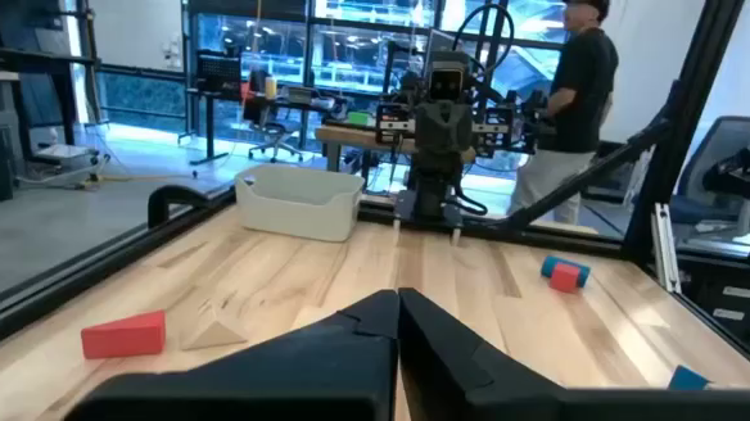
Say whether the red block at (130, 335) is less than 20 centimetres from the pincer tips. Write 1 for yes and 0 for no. 0
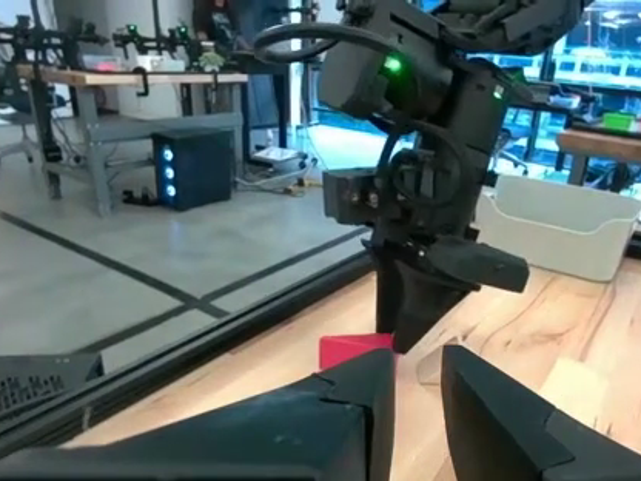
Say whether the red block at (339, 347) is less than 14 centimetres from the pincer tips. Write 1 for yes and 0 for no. 0
